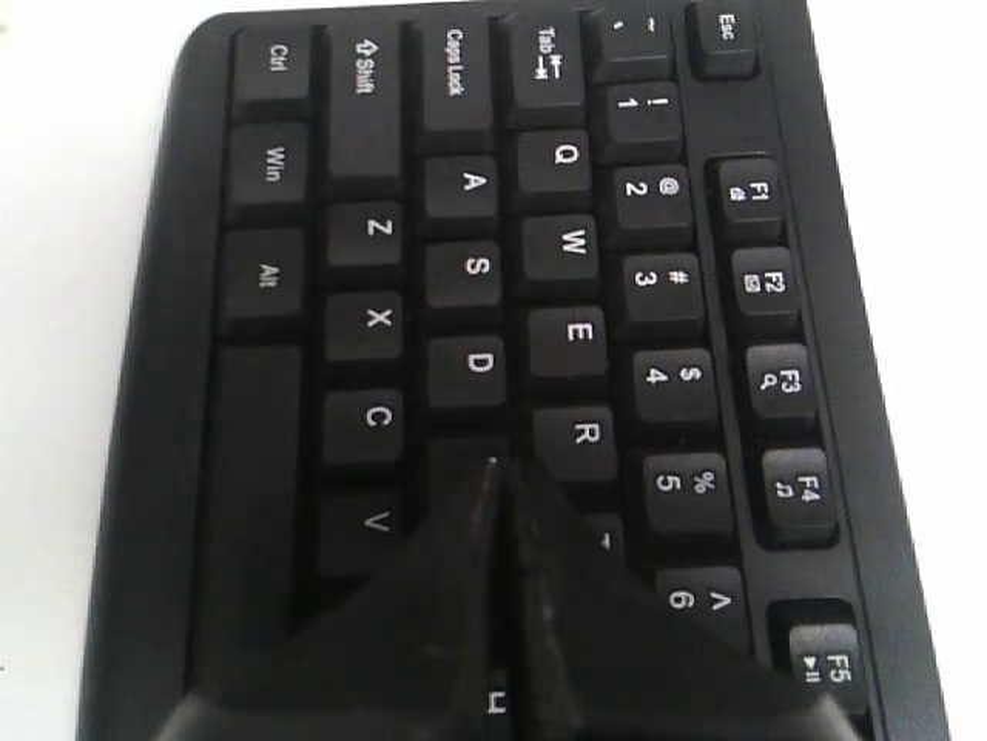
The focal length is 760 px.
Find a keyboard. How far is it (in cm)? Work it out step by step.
Location: (540, 227)
Opposite edges: (124, 370), (875, 370)
Apparent size = 875 - 124 = 751 px
Real size ≈ 14.2 cm
Depth = focal length * real size / apparent size = 760 * 14.2 / 751 = 14.4 cm
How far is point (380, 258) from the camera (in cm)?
14.8
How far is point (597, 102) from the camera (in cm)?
15.9
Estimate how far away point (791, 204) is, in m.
0.152
